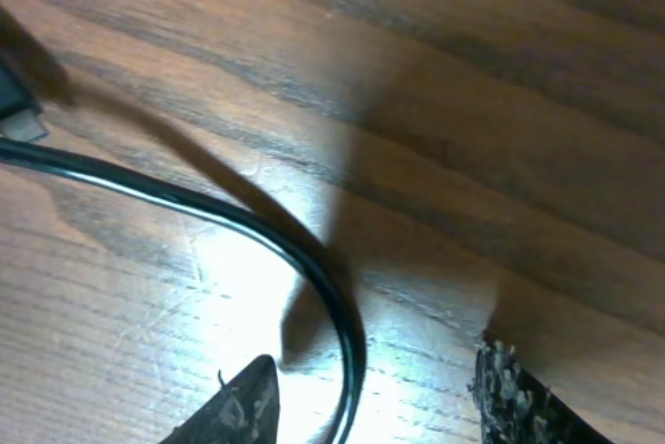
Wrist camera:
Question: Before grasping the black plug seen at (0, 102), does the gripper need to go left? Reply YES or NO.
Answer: YES

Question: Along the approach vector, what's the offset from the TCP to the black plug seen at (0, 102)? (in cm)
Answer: 1.4 centimeters from the fingertips.

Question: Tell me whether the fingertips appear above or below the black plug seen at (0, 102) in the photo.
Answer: The fingertips appear below the black plug seen at (0, 102) in the photo.

